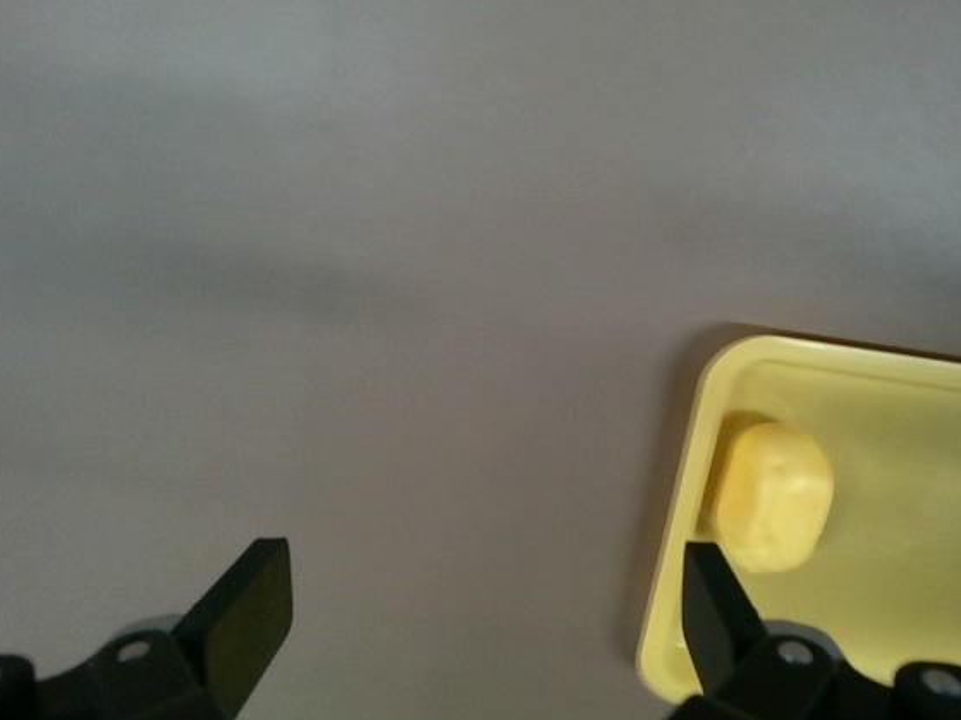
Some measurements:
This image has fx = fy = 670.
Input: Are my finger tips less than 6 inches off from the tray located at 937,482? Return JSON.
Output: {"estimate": false}
